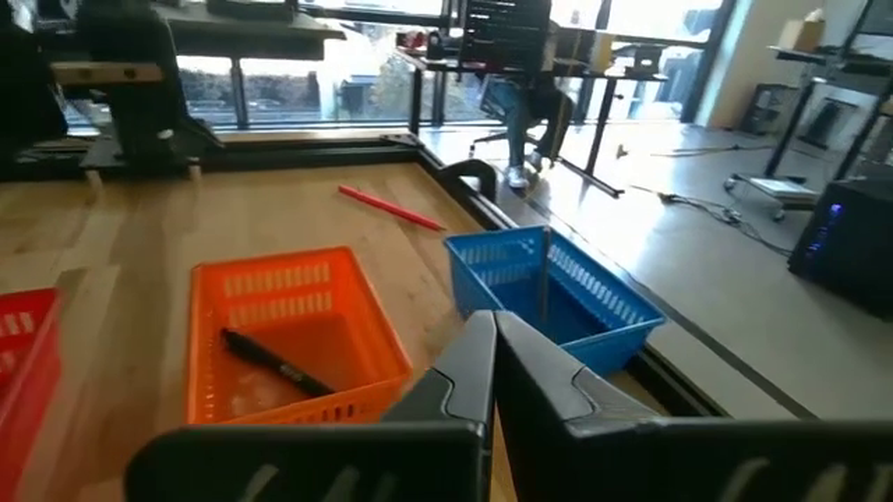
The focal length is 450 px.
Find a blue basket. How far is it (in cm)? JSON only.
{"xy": [603, 320], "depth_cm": 37.3}
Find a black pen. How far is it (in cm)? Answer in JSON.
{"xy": [243, 346], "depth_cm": 31.7}
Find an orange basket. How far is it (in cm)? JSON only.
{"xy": [293, 299], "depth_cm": 35.3}
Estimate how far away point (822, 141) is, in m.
4.12
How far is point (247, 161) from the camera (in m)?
0.62
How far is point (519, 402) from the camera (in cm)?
7.8
